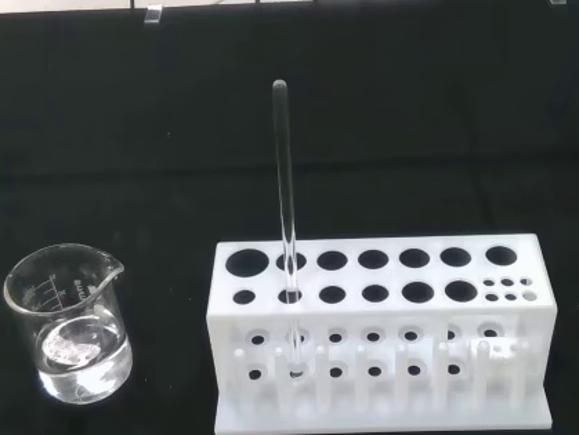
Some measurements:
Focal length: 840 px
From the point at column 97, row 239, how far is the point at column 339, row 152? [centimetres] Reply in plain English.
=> Just about 24.1 centimeters.
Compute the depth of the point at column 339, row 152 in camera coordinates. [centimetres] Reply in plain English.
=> Close to 81.7 centimeters.
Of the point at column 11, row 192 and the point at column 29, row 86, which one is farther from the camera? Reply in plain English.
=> The point at column 29, row 86 is farther.
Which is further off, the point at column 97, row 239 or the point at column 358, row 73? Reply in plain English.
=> I'd go with the point at column 358, row 73.
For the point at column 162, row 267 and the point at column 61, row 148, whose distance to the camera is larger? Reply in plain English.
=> the point at column 61, row 148
